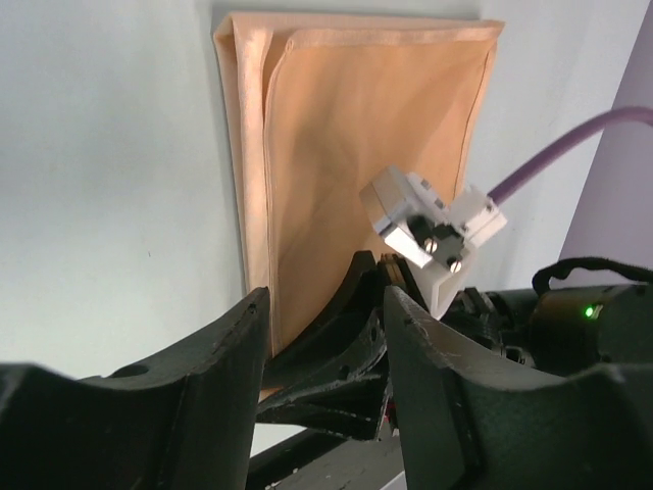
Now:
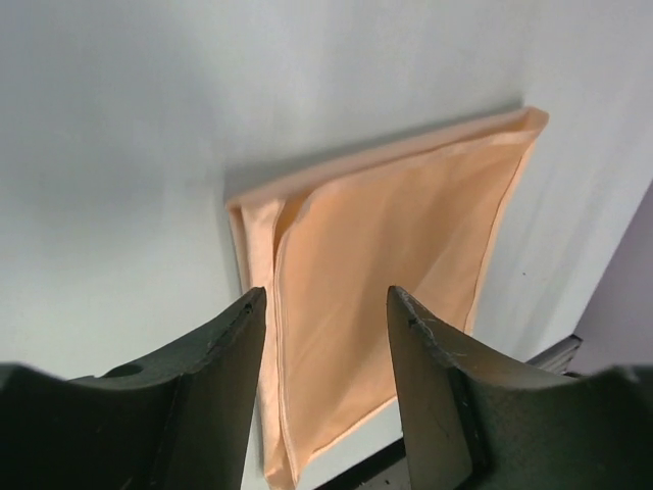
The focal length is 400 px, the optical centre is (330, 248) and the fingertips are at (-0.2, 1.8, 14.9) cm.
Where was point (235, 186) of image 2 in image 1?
[224, 9]
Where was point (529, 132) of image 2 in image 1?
[490, 28]
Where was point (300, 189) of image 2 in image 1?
[285, 27]
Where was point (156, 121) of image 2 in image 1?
out of view
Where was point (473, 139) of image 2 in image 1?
[440, 29]
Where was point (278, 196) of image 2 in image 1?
[266, 25]
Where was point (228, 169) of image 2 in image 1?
out of view
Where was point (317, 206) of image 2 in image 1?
[301, 56]
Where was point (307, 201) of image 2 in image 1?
[292, 41]
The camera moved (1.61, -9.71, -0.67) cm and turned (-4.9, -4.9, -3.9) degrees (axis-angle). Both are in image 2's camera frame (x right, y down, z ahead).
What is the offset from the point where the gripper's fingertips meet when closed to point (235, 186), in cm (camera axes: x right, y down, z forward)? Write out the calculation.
Match in image 1: (224, 9)
Lens distortion: small
Without the rotation = (224, 9) rotated by (4.9, 4.9, 3.9) degrees = (273, -41)
Shift in y = -41 - 186 = -227 px
Pixels from centre = -41 - 248 = -289 px
Depth = (focal length * move down - pixels from centre * move ahead) / shift = (400 * (-9.71) - (-289) * (-0.67)) / (-227) = (-3884 - 193.63) / (-227) = -4077.63 / (-227) = 18.0 cm
Right of the camera = (x - centre x) * depth / focal length = (235 - 330) * 18.0 / 400 = -4.3 cm
Down from the camera = (y - centre y) * depth / focal length = (186 - 248) * 18.0 / 400 = -2.8 cm
From the fingertips = (right, down, depth) - fingertips = (-4.3, -2.8, 18.0) - (-0.2, 1.8, 14.9) = (-4.1, -4.6, 3.1) cm
Would closing now pinch that exact spot? no
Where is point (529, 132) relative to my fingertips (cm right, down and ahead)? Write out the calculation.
Match in image 1: (490, 28)
Lens distortion: small
Without the rotation = (490, 28) rotated by (4.9, 4.9, 3.9) degrees = (559, -16)
Shift in y = -16 - 132 = -148 px
Pixels from centre = -16 - 248 = -264 px
Depth = (focal length * move down - pixels from centre * move ahead) / shift = (400 * (-9.71) - (-264) * (-0.67)) / (-148) = (-3884 - 176.88) / (-148) = -4060.88 / (-148) = 27.4 cm
Right of the camera: about 13.8 cm
Down from the camera: about -8.0 cm
From the fingertips = (right, down, depth) - fingertips = (13.8, -8.0, 27.4) - (-0.2, 1.8, 14.9) = (14.0, -9.8, 12.5) cm
Would closing now pinch that exact spot? no
